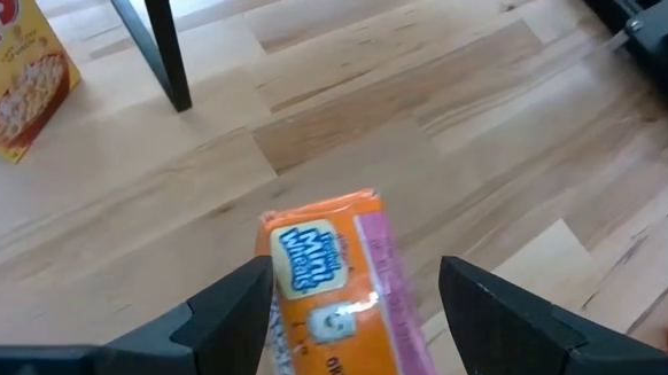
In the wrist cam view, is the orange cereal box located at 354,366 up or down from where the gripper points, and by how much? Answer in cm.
2.1 down
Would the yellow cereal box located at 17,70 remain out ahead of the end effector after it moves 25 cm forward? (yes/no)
no
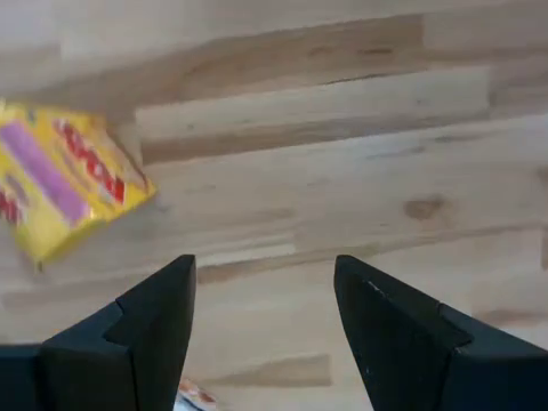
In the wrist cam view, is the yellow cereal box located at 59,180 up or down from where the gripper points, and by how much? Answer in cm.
0.9 up
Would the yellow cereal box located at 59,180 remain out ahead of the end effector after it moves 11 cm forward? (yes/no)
no
